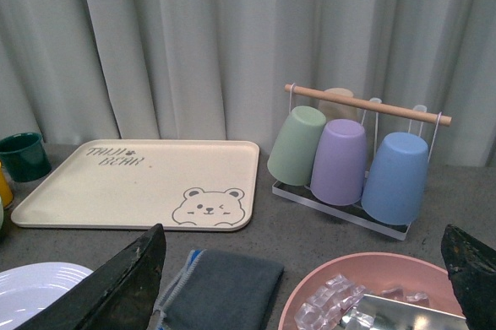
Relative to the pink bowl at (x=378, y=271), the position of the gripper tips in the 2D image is higher.
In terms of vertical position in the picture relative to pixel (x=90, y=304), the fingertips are further up.
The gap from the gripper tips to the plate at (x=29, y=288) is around 0.436m.
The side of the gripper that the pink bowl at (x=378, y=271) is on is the right.
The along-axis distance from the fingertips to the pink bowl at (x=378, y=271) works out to 0.159m.
